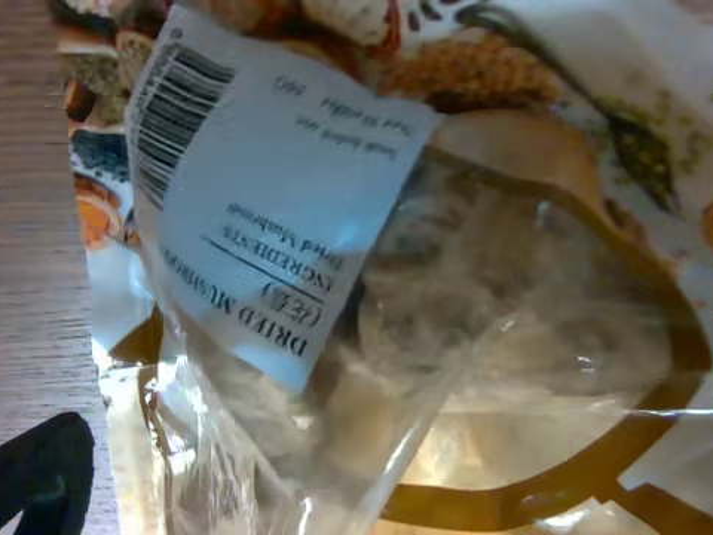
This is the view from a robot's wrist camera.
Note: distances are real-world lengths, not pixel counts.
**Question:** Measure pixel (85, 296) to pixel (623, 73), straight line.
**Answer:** 124 mm.

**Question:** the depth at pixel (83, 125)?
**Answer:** 89 mm.

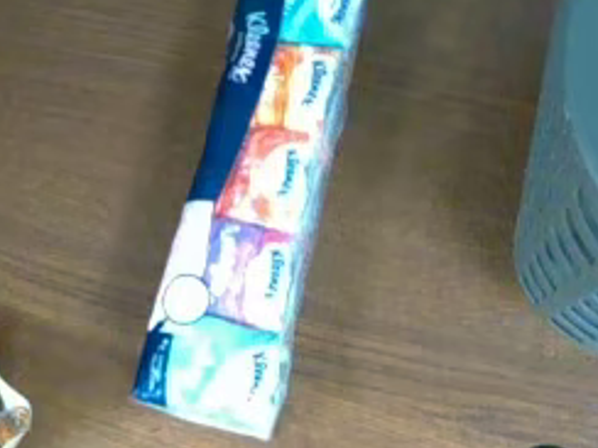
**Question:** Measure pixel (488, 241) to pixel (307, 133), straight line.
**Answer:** 126 mm.

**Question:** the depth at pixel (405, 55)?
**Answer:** 527 mm.

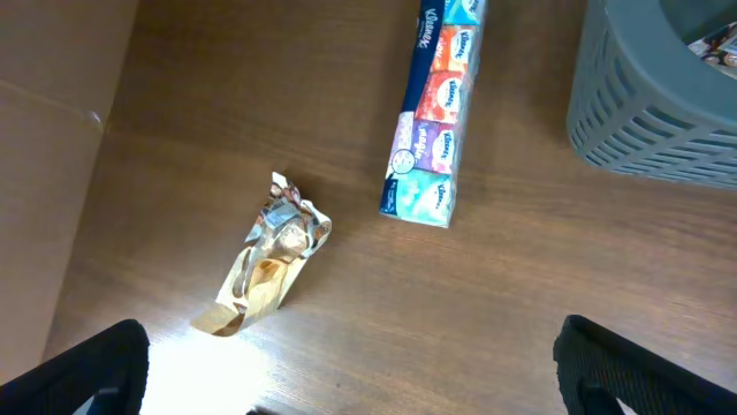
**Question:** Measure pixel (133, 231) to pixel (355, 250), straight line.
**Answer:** 342 mm.

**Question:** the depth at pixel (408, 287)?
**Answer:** 440 mm.

